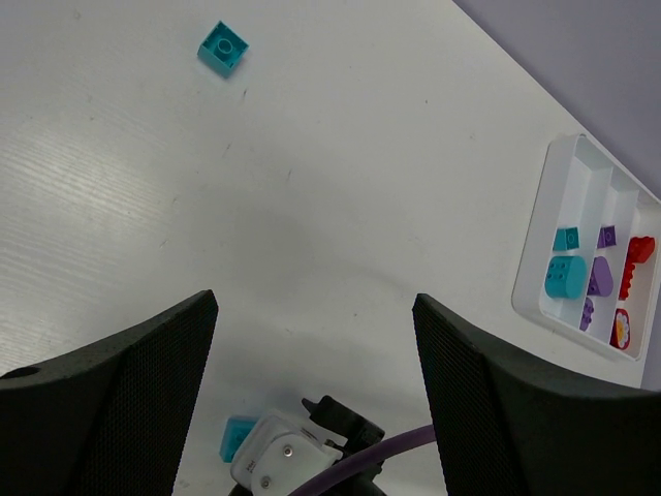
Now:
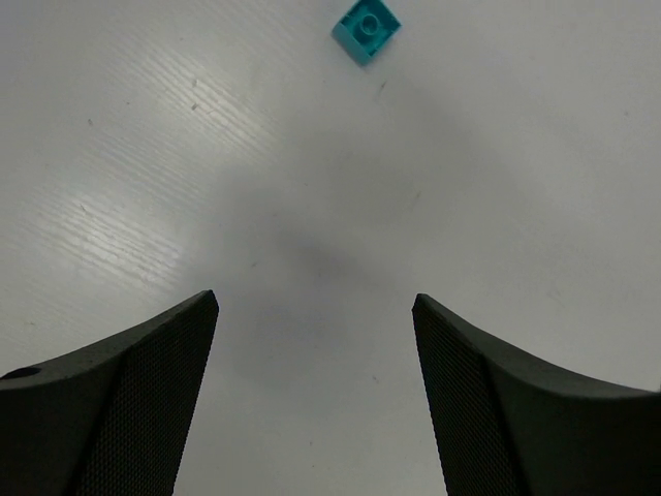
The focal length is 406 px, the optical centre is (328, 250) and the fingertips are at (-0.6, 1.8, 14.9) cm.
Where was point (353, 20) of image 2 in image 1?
[212, 44]
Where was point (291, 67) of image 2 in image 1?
[170, 82]
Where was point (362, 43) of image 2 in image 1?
[222, 60]
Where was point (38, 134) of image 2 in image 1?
out of view
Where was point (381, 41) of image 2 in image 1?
[236, 58]
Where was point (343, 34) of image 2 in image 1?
[206, 54]
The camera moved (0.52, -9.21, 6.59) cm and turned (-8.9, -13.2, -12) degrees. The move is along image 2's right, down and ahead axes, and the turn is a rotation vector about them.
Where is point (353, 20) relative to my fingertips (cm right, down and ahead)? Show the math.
Match in image 1: (212, 44)
Lens distortion: small
Without the rotation = (212, 44) rotated by (8.9, 13.2, 12) degrees = (356, -47)
Shift in y = -47 - 20 = -67 px
Pixels from centre = -47 - 250 = -297 px
Depth = (focal length × move down - pixels from centre × move ahead) / shift = (406 × (-9.21) - (-297) × 6.59) / (-67) = (-3739.26 - (-1957.23)) / (-67) = -1782.03 / (-67) = 26.6 cm
Right of the camera ≈ 1.6 cm
Down from the camera ≈ -15.3 cm
Offset = (right, down, depth) - fingertips = (1.6, -15.3, 26.6) - (-0.6, 1.8, 14.9) = (2.2, -17.1, 11.7) cm
Would closing now pinch that exact spot? no
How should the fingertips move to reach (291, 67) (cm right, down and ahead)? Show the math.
Match in image 1: (170, 82)
Lens distortion: small
Without the rotation = (170, 82) rotated by (8.9, 13.2, 12) degrees = (307, -7)
Shift in y = -7 - 67 = -74 px
Pixels from centre = -7 - 250 = -257 px
Depth = (focal length × move down - pixels from centre × move ahead) / shift = (406 × (-9.21) - (-257) × 6.59) / (-74) = (-3739.26 - (-1693.63)) / (-74) = -2045.63 / (-74) = 27.6 cm
Right of the camera = (x - centre x) × depth / focal length = (291 - 328) × 27.6 / 406 = -2.5 cm
Down from the camera = (y - centre y) × depth / focal length = (67 - 250) × 27.6 / 406 = -12.4 cm
Offset = (right, down, depth) - fingertips = (-2.5, -12.4, 27.6) - (-0.6, 1.8, 14.9) = (-1.9, -14.2, 12.7) cm
Would closing now pinch that exact spot? no
